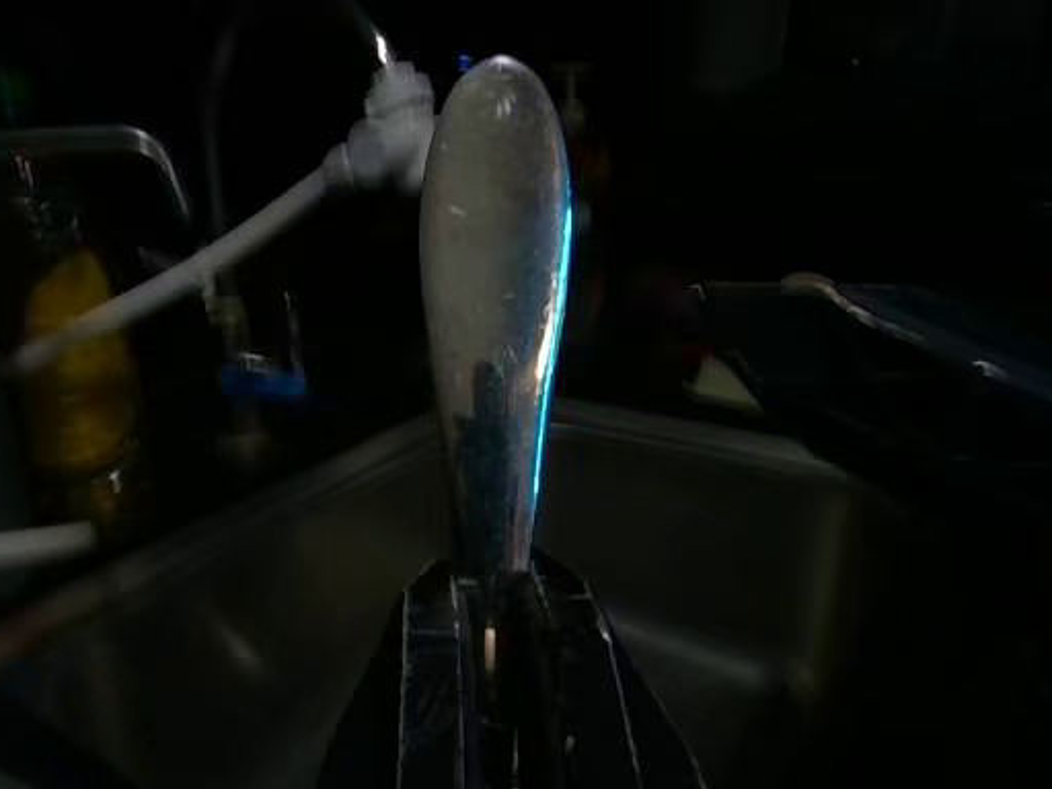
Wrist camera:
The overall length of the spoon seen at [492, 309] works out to 6 cm.
